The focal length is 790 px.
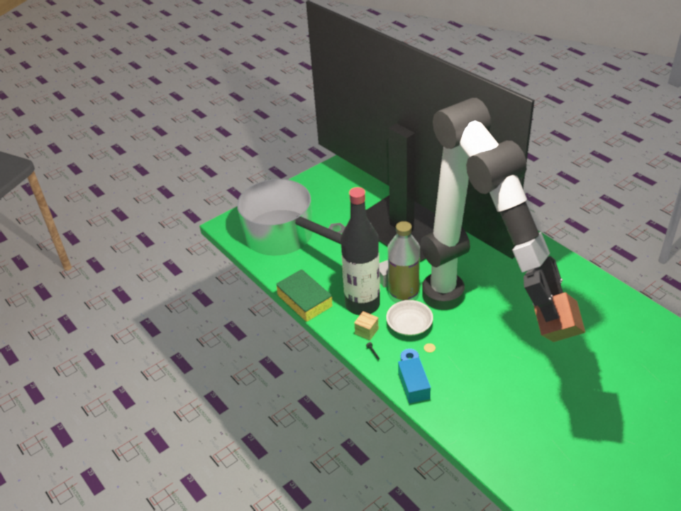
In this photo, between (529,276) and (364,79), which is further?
(364,79)

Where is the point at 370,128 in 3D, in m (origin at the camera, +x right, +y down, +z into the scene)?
(0.068, -0.287, 1.783)

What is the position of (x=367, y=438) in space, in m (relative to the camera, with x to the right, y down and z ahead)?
(0.076, 0.522, 2.253)

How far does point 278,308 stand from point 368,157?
3.096 feet

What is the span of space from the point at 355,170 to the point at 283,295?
0.491m

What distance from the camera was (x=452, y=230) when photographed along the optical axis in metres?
1.536

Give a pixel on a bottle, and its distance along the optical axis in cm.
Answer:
(360, 258), 156.1 cm

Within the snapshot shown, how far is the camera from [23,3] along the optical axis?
4558 mm

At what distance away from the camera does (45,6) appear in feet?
14.806

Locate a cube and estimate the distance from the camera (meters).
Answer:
(366, 326), 1.601 meters

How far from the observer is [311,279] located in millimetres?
1711

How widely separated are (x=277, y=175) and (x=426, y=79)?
5.560 ft

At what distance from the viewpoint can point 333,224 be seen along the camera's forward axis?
1.866 metres

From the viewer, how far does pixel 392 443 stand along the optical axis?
2.238 meters

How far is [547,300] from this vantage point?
4.208 ft

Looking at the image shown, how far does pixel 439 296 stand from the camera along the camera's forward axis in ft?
5.425

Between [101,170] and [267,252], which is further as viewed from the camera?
[101,170]

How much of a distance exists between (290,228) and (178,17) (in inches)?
115.25

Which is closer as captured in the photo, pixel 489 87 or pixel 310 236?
pixel 489 87
